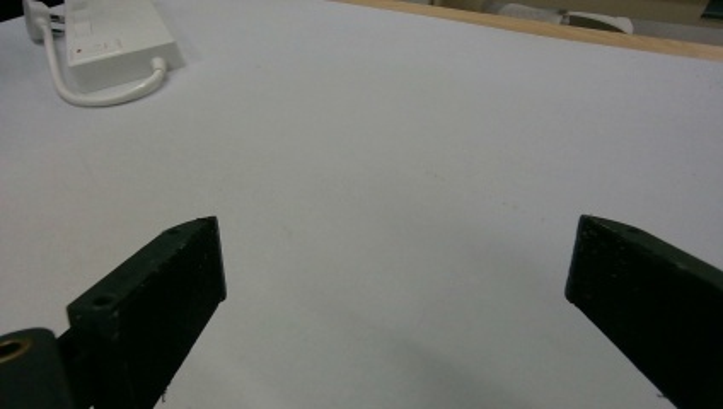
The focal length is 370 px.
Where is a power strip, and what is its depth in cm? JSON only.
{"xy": [118, 38], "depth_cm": 32.7}
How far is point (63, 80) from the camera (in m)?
0.320
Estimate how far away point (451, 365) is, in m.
0.139
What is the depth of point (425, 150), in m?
0.232
